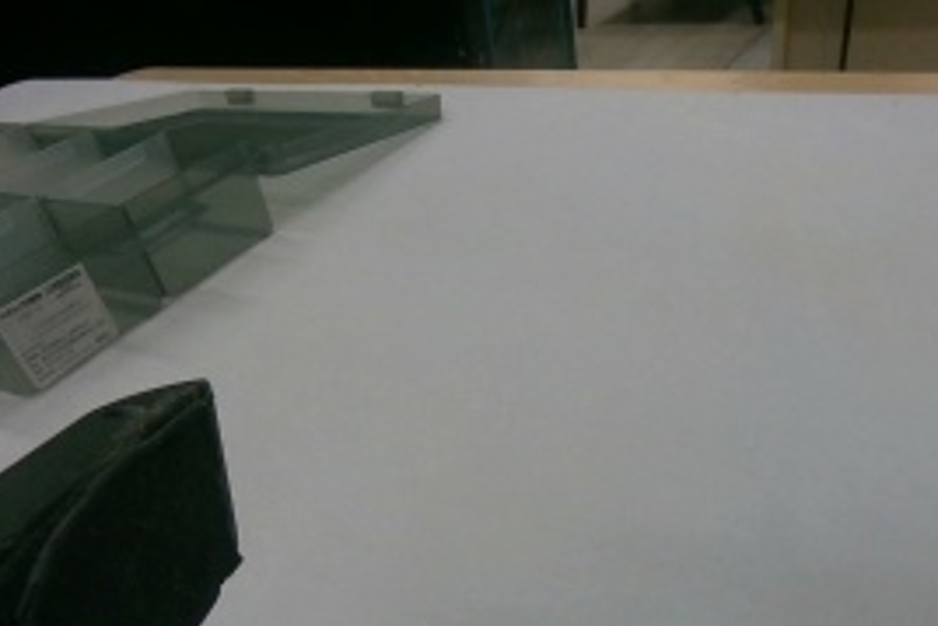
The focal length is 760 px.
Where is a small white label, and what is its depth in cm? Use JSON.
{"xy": [54, 323], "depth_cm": 25.3}
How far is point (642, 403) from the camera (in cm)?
21.0
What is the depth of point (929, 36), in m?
1.24
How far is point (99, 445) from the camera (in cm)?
7.0
